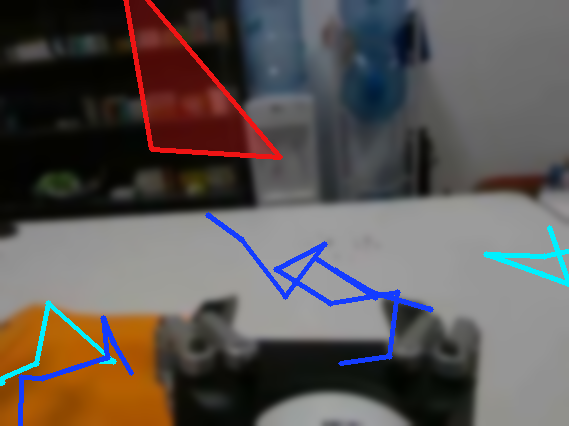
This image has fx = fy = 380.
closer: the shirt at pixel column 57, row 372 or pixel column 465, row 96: The shirt at pixel column 57, row 372.
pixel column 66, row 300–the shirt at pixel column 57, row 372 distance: 14cm.
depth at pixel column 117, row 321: 43cm.
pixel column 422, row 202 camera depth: 66cm.
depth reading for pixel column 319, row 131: 197cm.
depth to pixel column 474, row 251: 49cm.
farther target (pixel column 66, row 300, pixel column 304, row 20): Pixel column 304, row 20.
